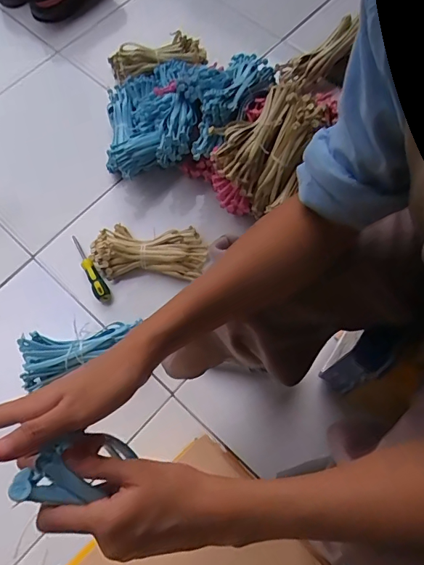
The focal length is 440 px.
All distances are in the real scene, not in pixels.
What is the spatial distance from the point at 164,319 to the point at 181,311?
15 mm

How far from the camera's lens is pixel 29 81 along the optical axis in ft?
3.341

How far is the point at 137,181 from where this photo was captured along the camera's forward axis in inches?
33.63

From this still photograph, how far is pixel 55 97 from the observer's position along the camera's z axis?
1120mm

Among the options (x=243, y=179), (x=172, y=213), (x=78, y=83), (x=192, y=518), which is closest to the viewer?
(x=192, y=518)

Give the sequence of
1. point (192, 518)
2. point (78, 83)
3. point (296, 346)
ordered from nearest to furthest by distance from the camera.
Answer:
point (192, 518), point (296, 346), point (78, 83)

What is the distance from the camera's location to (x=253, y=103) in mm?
792

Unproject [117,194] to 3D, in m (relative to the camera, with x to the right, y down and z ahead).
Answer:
(-0.198, -0.184, 0.914)

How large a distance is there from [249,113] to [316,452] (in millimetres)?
594

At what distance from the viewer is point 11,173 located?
1.179 metres

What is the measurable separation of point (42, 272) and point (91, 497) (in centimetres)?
65.8

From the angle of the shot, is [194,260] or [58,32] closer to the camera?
[194,260]

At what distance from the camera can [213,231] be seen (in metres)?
0.925

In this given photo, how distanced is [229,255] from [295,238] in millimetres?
61

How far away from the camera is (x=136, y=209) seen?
946 mm

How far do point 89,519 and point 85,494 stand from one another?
0.62 inches

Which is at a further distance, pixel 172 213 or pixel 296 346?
pixel 172 213

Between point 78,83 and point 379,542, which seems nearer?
point 379,542

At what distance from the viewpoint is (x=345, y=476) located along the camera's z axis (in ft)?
1.007

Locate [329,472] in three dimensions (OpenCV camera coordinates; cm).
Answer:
(8.4, 13.5, 31.0)

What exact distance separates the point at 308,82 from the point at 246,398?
2.214 feet

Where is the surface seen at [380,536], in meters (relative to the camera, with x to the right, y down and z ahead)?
(0.114, 0.172, 0.294)

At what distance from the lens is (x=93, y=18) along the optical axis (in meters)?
1.048
